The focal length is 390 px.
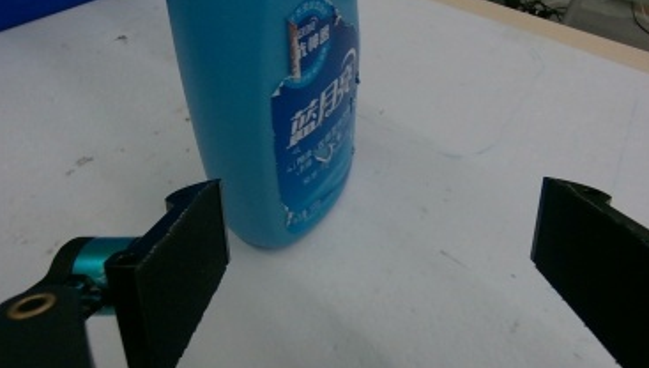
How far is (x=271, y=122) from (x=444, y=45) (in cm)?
22.6

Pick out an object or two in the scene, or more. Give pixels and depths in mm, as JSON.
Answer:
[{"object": "bottle", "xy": [267, 96], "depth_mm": 129}]

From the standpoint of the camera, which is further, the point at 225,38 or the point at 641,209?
the point at 641,209

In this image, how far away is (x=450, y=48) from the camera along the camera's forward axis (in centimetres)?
30.3

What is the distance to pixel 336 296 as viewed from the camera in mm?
177

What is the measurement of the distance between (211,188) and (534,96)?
0.834ft

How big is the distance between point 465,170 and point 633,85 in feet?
0.55

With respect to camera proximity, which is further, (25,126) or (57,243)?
(25,126)

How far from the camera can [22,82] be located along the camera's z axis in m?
0.28

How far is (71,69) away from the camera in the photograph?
0.29 metres

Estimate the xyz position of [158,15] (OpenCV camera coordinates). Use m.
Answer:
(-0.147, -0.150, 0.341)

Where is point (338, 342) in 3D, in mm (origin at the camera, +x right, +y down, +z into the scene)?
(6, 67, 164)

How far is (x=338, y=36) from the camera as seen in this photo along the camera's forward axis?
13.5 centimetres

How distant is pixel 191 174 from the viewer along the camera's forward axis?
22.4 centimetres

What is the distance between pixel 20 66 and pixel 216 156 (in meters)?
0.25

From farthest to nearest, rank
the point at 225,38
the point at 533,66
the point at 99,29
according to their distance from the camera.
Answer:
the point at 99,29
the point at 533,66
the point at 225,38

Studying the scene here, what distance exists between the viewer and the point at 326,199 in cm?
19.0

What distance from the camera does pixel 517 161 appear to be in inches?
8.93
